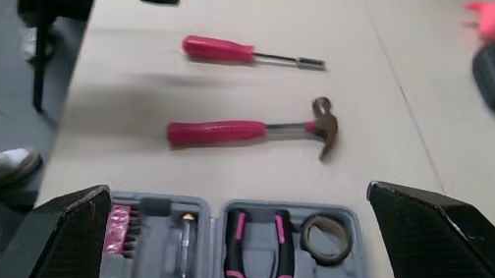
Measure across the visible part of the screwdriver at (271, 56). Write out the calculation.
Actual size ≈ 17.2 cm
Edge pixels: (183, 45), (324, 64)
Size in pixels = sqrt((324 - 183)^2 + (64 - 45)^2) = 142 px
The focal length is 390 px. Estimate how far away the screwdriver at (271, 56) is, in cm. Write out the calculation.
Distance from the camera = focal length * actual size / size in pixels = 390 * 17.2 / 142 = 47.2 cm
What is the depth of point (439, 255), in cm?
7.2
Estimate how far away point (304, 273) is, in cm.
30.7
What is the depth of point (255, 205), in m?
0.339
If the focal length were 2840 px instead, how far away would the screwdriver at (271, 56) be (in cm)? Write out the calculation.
Distance from the camera = focal length * actual size / size in pixels = 2840 * 17.2 / 142 = 344.0 cm
